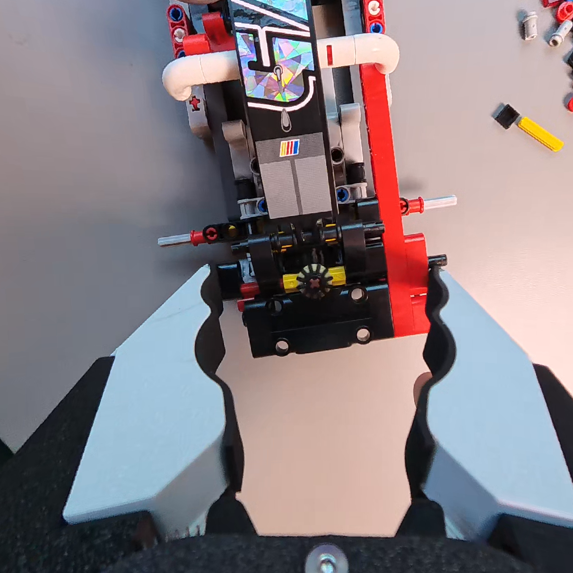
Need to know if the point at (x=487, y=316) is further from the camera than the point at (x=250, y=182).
no
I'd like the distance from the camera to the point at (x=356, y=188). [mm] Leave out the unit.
158
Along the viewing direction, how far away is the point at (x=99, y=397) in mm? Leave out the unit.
83
